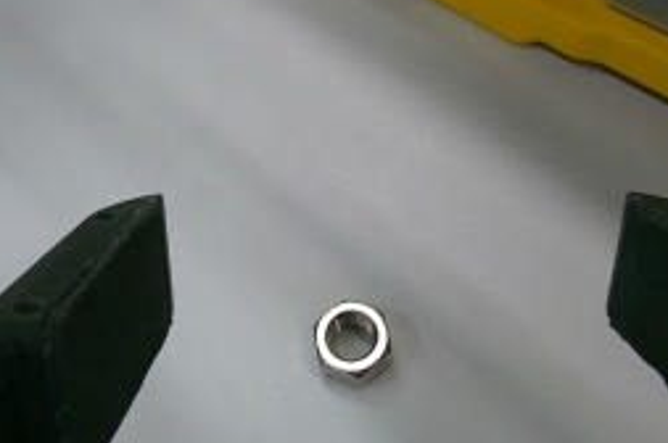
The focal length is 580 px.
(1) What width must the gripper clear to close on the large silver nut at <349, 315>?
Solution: Roughly 21 mm.
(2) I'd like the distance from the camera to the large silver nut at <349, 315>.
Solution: Looks like 168 mm.
